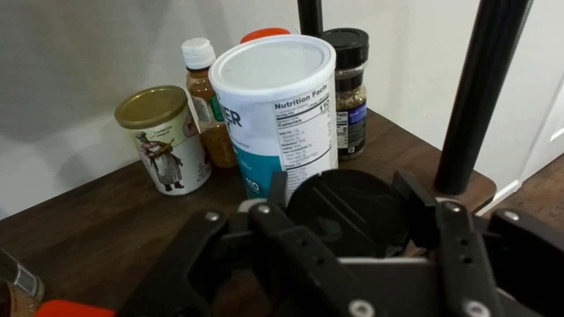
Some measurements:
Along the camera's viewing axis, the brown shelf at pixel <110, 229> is 0.339 metres out.
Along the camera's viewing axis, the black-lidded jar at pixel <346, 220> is 0.144 metres out.
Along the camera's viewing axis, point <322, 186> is 0.159 metres out.
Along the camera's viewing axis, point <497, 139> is 1.289 metres out.
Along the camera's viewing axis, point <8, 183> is 0.459 metres out.
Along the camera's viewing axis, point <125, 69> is 0.460 metres out.
